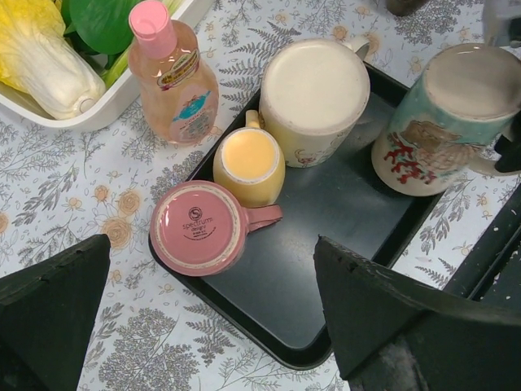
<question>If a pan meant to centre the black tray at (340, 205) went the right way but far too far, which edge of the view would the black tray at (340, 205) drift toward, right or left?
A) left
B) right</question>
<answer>A</answer>
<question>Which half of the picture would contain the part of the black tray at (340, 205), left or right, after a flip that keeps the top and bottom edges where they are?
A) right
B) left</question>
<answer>B</answer>
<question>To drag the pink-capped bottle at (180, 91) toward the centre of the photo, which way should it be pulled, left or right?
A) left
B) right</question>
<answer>B</answer>
